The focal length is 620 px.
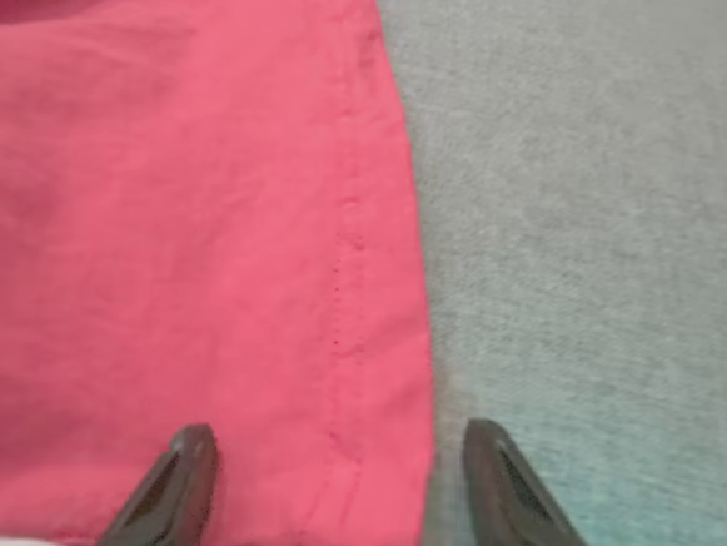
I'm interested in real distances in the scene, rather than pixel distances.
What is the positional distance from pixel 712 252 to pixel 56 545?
0.140m

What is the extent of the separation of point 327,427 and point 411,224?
1.91 inches

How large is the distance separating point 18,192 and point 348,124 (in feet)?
0.239

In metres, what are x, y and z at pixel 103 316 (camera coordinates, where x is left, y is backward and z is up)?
(0.046, -0.108, -0.007)

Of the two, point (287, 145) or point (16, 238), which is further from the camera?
point (287, 145)

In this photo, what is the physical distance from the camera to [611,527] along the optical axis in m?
0.095

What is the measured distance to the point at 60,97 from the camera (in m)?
0.136

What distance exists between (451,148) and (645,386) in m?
0.072

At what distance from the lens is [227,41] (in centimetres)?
17.2

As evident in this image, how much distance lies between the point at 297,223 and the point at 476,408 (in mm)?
53

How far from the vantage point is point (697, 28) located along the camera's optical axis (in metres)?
0.221

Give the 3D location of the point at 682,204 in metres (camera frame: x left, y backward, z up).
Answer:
(-0.073, -0.150, 0.015)

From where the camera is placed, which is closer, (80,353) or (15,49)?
(80,353)

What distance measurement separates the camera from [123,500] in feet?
0.286

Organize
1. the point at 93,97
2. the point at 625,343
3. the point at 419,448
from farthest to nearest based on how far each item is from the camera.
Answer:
1. the point at 93,97
2. the point at 625,343
3. the point at 419,448

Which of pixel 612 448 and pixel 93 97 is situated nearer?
pixel 612 448

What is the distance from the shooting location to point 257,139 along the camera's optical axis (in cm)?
14.6

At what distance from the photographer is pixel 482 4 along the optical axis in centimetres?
21.6

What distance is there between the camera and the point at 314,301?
116 mm

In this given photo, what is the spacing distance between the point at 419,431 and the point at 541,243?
57 mm

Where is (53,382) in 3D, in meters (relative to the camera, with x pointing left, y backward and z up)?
(0.051, -0.097, -0.018)

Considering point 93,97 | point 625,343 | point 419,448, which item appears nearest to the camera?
point 419,448

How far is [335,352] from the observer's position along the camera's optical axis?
0.109m
